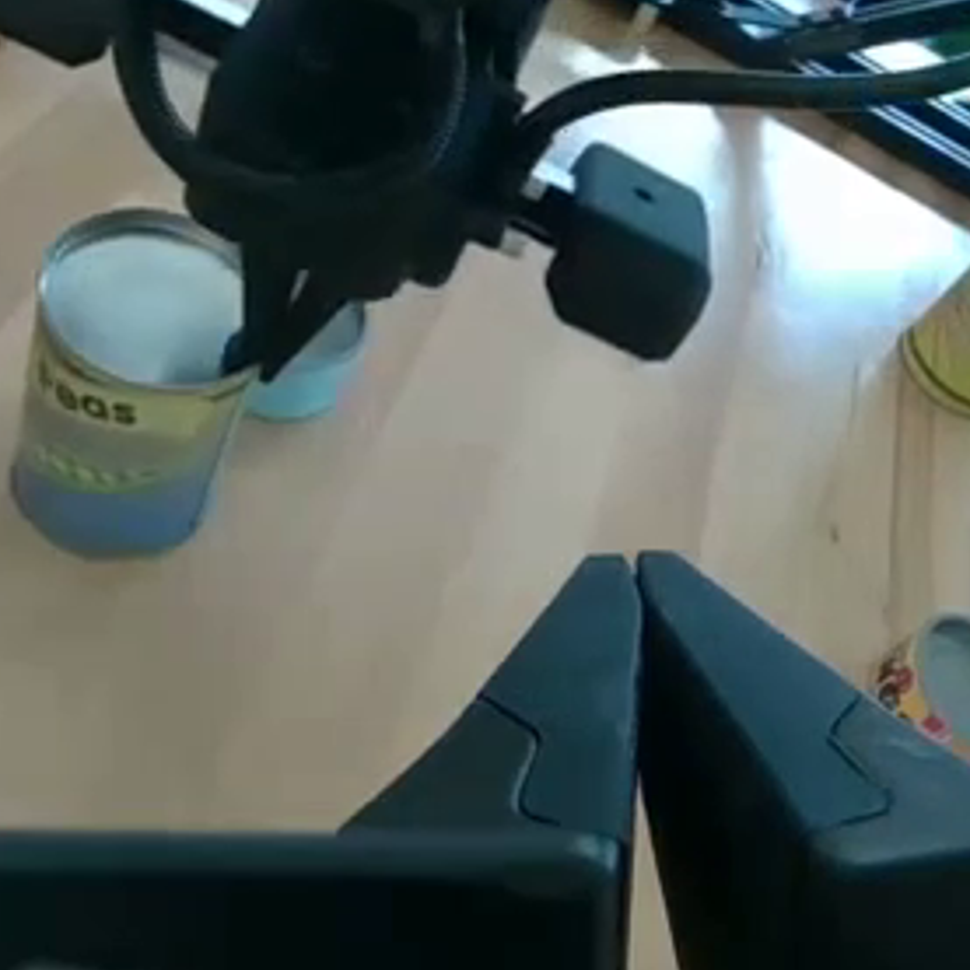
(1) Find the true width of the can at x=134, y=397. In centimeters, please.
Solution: 6.0
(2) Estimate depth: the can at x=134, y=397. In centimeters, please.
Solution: 31.2
